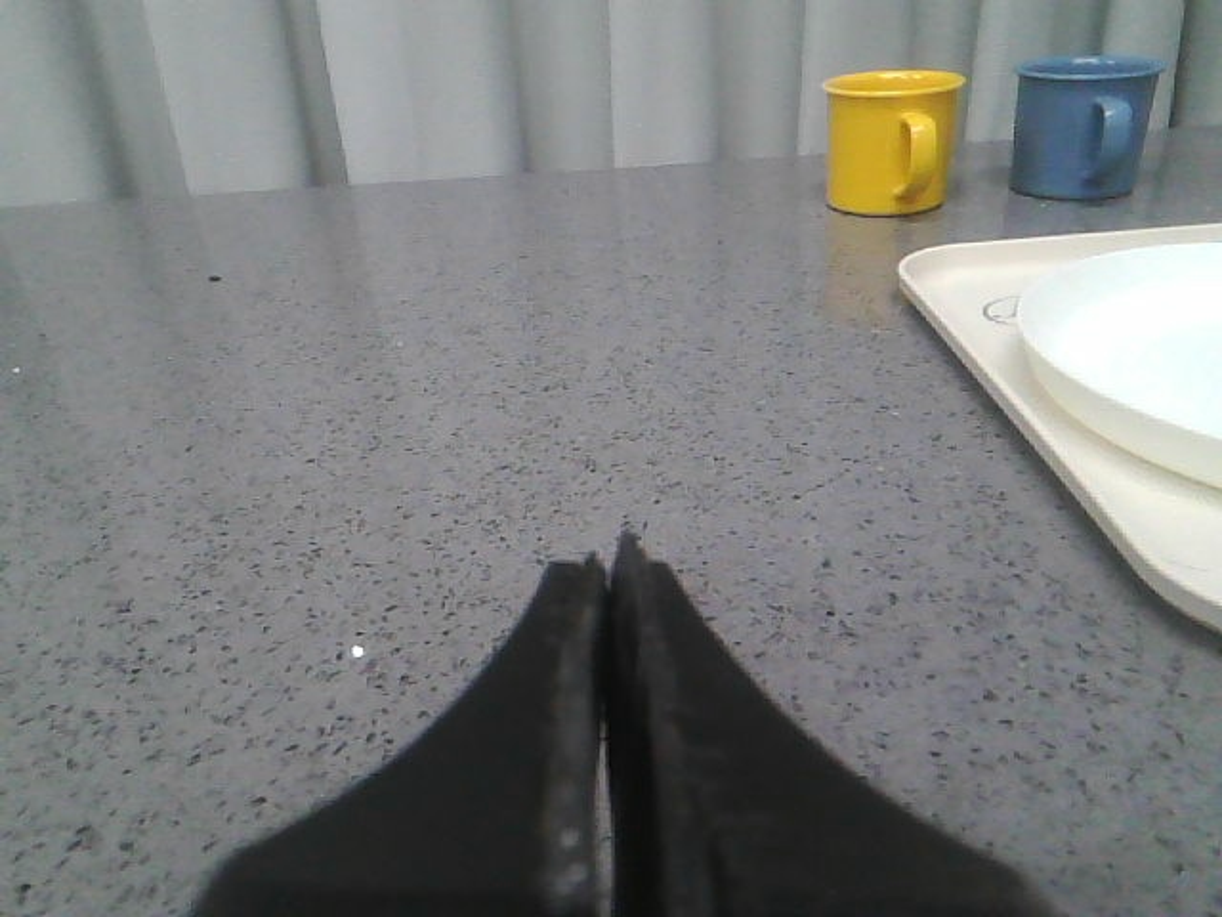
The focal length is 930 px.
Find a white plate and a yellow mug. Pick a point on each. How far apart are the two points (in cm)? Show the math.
White plate: pixel (1121, 325), depth ≈ 36.7 cm
Yellow mug: pixel (888, 115), depth ≈ 51.0 cm
Gap in the image plane ≈ 13.6 cm
Depth gap = 51.0 - 36.7 = 14.3 cm
Distance = sqrt(gap in the image plane^2 + depth gap^2) = sqrt(13.6^2 + 14.3^2) = 19.7 cm
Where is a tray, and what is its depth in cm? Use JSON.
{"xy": [1159, 516], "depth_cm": 25.5}
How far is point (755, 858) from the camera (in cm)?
6.1
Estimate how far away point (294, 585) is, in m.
0.256
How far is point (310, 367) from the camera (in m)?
0.395
